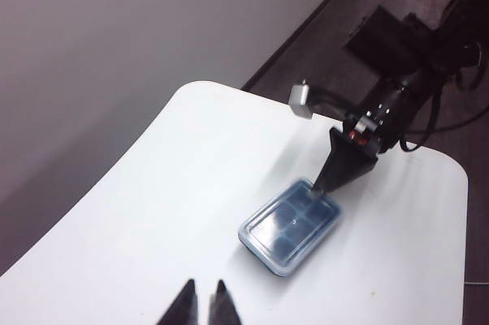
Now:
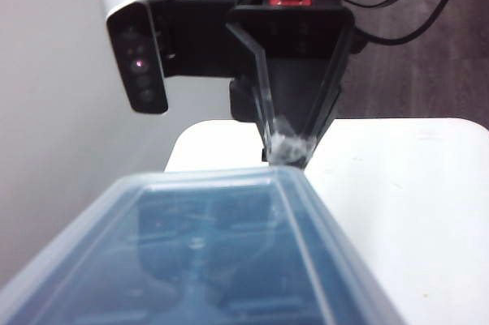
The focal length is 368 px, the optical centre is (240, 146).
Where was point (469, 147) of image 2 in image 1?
[445, 181]
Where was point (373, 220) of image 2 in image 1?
[344, 218]
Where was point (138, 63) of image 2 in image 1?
moved
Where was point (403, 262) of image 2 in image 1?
[361, 261]
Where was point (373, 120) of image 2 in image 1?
hidden
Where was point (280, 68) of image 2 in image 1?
moved
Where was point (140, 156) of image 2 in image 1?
[127, 96]
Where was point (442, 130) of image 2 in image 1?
[425, 159]
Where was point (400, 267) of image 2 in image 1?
[358, 264]
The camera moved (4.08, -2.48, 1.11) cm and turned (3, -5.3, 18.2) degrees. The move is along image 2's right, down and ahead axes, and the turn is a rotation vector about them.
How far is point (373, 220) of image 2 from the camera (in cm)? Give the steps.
In image 1: (344, 218)
Lens distortion: small
Corrected for the turn = (344, 218) rotated by (-3, 5.3, -18.2) degrees = (404, 197)
Parallax in x = 404 − 373 = 31 px
Pixels from centre = 404 − 240 = 164 px
Depth = (focal length × move right − pixels from centre × move ahead) / parallax = (368 × 4.08 − 164 × 1.11) / 31 = (1501.44 − 182.04) / 31 = 1319.4 / 31 = 42.6 cm
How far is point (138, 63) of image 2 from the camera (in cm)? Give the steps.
In image 1: it moved, so can't triangulate
Estimated depth ≈ 21.1 cm
